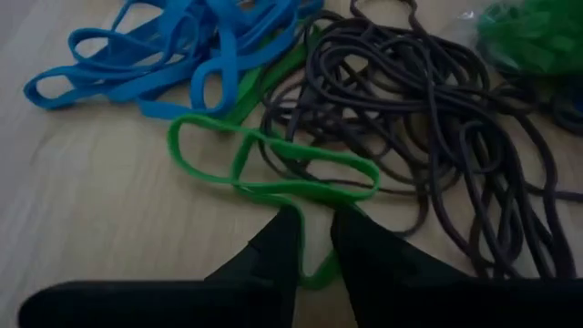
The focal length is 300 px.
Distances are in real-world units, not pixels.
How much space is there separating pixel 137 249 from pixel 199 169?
0.109 feet

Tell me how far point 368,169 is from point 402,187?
0.046 feet

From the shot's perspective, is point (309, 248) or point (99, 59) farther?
point (99, 59)

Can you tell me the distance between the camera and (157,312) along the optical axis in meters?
0.036

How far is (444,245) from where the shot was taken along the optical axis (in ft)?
0.321

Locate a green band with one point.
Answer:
(318,280)

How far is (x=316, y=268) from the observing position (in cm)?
9.4

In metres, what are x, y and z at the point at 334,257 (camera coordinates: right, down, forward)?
(0.013, 0.029, 0.095)

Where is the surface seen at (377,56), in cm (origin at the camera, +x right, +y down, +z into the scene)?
(3.4, -4.5, 12.1)

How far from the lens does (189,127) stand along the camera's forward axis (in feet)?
0.378

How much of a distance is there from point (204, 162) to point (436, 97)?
9.1 cm

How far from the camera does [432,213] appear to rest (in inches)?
4.03

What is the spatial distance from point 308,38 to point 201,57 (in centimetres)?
4.6

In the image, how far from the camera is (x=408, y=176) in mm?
108

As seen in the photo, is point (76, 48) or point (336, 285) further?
point (76, 48)

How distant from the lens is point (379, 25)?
5.07 inches

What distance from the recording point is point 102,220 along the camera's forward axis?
0.098 meters

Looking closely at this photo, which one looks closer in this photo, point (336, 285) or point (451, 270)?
point (451, 270)
